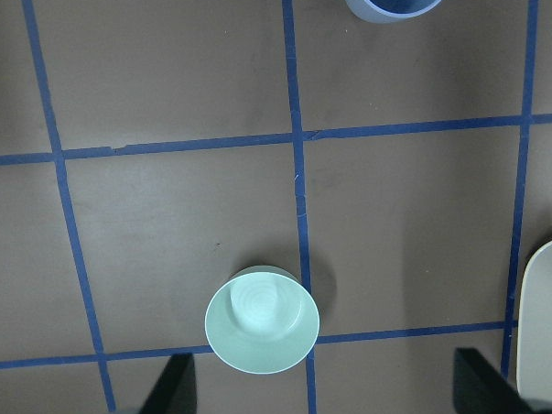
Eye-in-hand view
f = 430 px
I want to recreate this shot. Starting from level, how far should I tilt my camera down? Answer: 74°
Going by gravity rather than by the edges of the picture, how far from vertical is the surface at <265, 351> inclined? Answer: 18°
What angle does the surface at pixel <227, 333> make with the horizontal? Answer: 67°
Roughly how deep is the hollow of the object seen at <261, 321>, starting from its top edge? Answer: 4.2cm
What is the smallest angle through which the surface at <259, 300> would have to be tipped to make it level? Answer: 0°
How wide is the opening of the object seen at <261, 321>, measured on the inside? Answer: 10.6cm
